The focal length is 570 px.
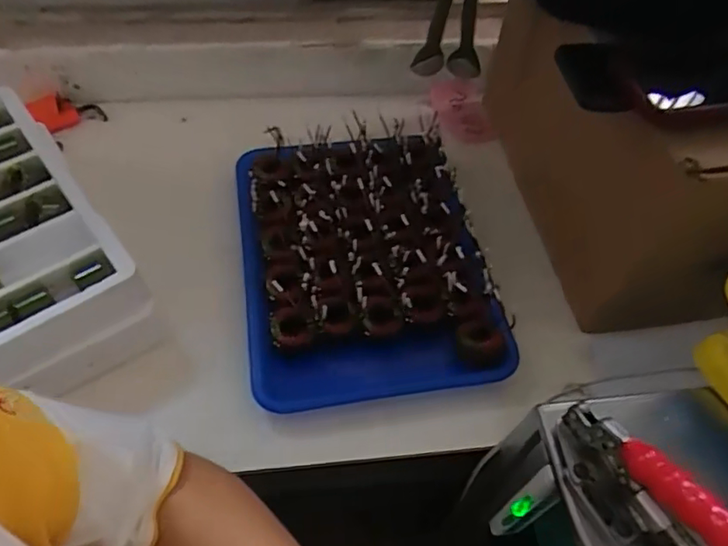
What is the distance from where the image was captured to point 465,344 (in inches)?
20.58

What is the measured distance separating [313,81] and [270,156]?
0.554 ft

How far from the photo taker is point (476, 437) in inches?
20.29

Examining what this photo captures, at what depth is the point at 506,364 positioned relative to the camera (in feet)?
1.72

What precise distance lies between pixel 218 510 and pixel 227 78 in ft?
1.89

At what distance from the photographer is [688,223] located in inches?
17.70

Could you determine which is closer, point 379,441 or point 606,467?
point 606,467

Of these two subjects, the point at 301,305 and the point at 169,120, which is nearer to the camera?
the point at 301,305

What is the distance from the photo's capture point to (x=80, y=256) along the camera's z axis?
503 millimetres

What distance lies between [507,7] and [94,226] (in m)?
0.54

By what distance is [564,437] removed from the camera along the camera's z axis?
0.40m

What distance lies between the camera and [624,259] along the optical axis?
504mm

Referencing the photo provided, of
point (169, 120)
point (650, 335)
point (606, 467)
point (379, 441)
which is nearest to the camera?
point (606, 467)

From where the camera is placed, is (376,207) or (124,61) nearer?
(376,207)

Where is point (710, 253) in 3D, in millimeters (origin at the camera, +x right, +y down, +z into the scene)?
(290, -16, 476)

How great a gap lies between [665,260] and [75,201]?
1.746 ft

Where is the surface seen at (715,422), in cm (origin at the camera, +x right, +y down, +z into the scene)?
(26.1, 11.1, 42.3)

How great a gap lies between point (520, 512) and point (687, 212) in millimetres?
275

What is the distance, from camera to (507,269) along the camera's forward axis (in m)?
0.67

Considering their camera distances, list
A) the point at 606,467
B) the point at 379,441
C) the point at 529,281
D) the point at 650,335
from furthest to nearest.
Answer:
1. the point at 529,281
2. the point at 650,335
3. the point at 379,441
4. the point at 606,467

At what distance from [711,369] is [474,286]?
209 millimetres

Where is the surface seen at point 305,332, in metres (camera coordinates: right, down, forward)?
(-0.055, 0.056, 0.534)

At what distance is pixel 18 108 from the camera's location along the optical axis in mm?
597
